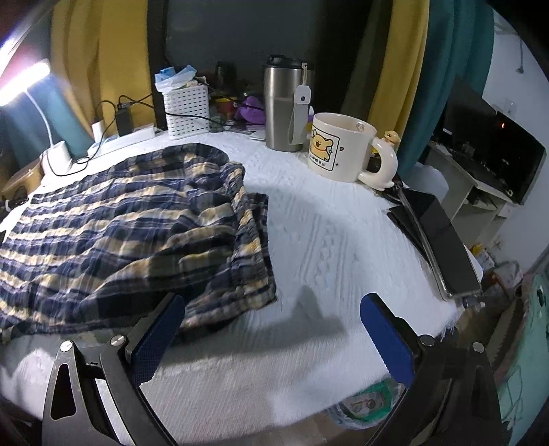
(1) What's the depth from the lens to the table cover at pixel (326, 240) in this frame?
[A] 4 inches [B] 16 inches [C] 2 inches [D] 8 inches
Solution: D
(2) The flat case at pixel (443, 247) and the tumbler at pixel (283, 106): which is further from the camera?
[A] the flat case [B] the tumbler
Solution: B
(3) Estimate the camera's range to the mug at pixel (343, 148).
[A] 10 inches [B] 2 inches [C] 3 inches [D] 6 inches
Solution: A
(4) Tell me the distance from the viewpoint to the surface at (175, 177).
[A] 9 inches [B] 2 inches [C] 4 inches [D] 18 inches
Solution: A
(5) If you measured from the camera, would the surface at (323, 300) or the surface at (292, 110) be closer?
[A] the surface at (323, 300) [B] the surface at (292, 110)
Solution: A
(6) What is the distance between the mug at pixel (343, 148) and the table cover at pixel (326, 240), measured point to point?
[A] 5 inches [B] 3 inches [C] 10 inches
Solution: A
